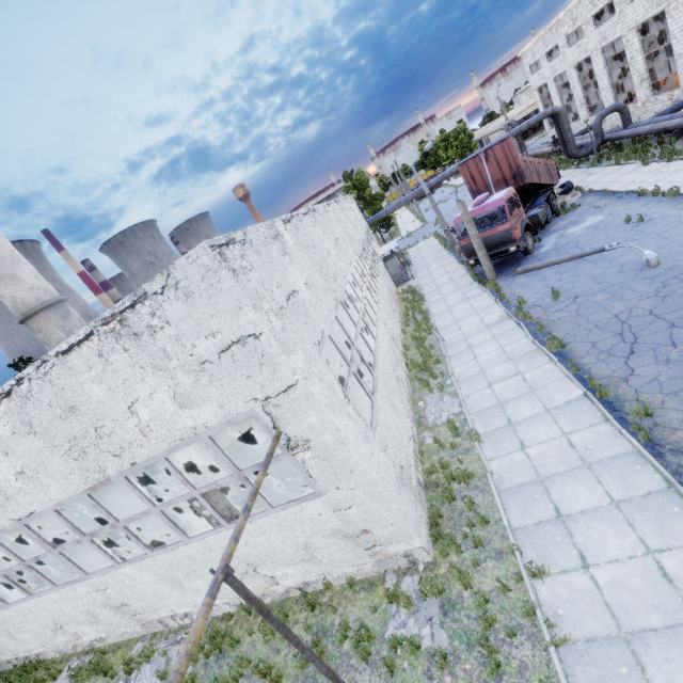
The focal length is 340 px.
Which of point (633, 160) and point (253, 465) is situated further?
point (633, 160)

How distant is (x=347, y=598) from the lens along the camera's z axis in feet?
26.1

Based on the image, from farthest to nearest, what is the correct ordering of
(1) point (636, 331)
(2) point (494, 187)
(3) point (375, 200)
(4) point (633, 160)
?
(3) point (375, 200), (4) point (633, 160), (2) point (494, 187), (1) point (636, 331)

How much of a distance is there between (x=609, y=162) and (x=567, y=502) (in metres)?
26.9

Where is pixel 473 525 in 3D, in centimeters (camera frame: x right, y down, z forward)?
(298, 417, 773)

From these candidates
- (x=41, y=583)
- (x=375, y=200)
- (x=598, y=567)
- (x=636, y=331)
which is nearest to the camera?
(x=598, y=567)

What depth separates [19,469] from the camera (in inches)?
310

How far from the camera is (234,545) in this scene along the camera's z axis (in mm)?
4473

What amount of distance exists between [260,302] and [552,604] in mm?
7228

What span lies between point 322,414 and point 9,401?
6520 millimetres

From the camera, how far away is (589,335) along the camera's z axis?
10.9 metres

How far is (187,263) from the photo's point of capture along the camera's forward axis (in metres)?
5.34

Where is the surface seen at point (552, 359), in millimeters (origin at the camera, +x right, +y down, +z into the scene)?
(6702, 560, 10859)

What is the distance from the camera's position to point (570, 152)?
87.8 feet

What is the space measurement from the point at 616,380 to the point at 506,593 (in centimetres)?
613

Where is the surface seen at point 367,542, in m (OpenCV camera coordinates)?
(0.58, 4.49, 7.62)

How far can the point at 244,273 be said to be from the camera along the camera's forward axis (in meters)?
5.84

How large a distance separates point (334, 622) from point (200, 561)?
11.9 feet

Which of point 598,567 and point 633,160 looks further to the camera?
point 633,160

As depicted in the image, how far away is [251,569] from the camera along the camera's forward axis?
335 inches

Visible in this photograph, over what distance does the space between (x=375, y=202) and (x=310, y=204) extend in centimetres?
1959

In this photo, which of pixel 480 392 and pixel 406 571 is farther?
pixel 480 392

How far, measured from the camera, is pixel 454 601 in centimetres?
673
